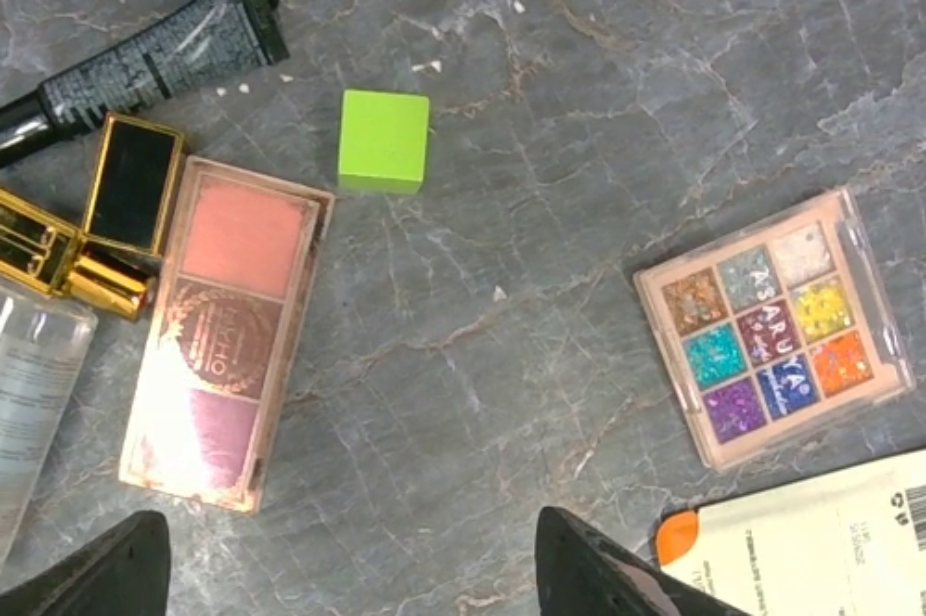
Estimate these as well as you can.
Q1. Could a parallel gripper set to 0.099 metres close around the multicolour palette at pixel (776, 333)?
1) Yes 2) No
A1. 1) Yes

